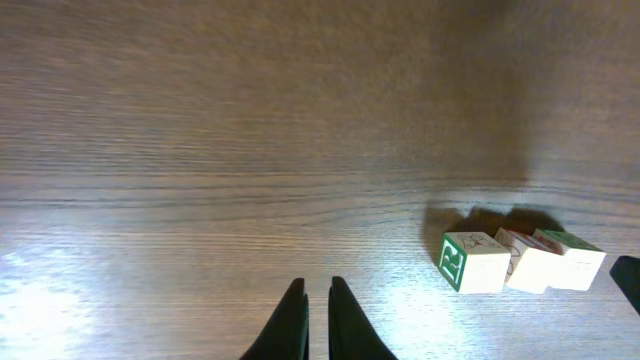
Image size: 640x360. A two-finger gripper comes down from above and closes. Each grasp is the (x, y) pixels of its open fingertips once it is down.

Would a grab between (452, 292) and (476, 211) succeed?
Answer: Yes

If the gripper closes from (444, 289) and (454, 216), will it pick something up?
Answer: Yes

